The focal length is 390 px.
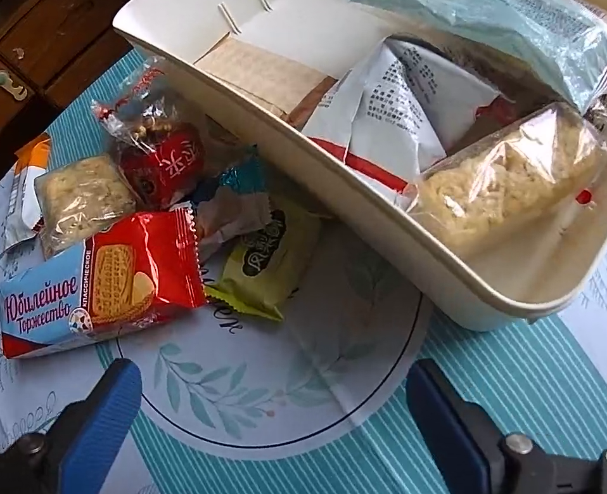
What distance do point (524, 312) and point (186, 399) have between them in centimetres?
18.0

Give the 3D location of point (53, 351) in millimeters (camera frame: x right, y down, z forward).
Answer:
(-169, 70, 217)

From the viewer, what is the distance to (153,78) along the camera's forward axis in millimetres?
176

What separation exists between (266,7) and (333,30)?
3.07 inches

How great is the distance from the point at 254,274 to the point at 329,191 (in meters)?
0.061

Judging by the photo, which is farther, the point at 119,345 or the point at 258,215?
the point at 119,345

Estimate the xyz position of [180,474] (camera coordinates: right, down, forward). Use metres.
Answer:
(-0.068, 0.128, 0.184)

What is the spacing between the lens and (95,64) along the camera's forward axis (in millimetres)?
690

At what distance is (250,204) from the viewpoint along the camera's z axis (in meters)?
0.199

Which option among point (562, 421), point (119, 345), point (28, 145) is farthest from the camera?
point (28, 145)

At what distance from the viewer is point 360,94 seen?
0.597 ft

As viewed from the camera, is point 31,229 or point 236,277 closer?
point 236,277

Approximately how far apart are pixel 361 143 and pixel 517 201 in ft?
0.275

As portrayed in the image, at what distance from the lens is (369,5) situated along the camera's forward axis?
193mm

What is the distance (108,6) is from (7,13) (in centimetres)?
24.1

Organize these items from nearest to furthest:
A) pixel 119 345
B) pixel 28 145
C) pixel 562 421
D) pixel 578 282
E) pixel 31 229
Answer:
pixel 578 282, pixel 562 421, pixel 119 345, pixel 31 229, pixel 28 145

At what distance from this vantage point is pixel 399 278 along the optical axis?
195 millimetres

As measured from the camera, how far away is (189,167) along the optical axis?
0.204 meters

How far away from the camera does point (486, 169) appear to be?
13.5cm

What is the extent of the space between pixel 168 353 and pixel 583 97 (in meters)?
0.257

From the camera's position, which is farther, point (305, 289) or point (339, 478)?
point (305, 289)

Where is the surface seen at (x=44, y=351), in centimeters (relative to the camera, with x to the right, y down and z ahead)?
(-17.0, 6.9, 20.8)

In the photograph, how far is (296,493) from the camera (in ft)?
0.546
